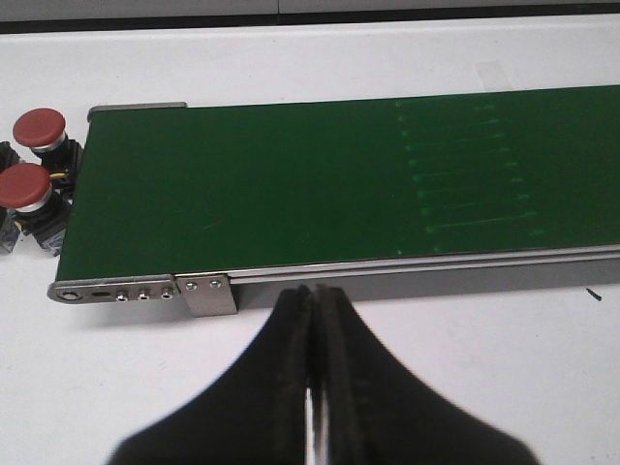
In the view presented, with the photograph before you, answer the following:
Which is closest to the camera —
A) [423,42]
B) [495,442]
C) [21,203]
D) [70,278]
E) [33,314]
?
[495,442]

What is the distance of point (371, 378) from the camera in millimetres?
78

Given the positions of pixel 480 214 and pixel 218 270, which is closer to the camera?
pixel 218 270

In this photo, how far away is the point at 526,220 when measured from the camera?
0.33m

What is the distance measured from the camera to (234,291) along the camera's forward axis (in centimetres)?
37.4

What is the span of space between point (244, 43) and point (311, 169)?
0.25m

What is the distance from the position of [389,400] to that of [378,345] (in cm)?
1.9

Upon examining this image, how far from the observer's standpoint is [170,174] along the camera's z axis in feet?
1.15

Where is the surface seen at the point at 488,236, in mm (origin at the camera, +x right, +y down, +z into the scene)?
(122, 18, 326)

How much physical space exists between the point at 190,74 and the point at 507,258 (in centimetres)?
36.3

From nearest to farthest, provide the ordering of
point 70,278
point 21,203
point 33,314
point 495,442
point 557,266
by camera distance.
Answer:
point 495,442
point 70,278
point 21,203
point 33,314
point 557,266

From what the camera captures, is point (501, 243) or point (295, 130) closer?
point (501, 243)

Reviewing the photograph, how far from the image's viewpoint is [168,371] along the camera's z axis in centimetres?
34.4

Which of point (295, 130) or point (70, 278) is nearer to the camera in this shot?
point (70, 278)

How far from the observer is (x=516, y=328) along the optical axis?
1.196 ft

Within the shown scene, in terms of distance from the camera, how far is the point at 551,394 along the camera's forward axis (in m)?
0.34

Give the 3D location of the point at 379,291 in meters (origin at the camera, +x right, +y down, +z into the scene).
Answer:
(0.055, 0.064, 0.380)

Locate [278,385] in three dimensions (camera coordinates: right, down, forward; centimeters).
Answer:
(-0.5, 2.7, 7.5)

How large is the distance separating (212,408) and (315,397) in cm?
4.9

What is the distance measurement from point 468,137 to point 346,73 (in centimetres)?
18.4

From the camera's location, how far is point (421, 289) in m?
0.38

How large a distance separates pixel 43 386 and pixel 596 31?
2.138ft

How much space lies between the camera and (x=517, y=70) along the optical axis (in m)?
0.52
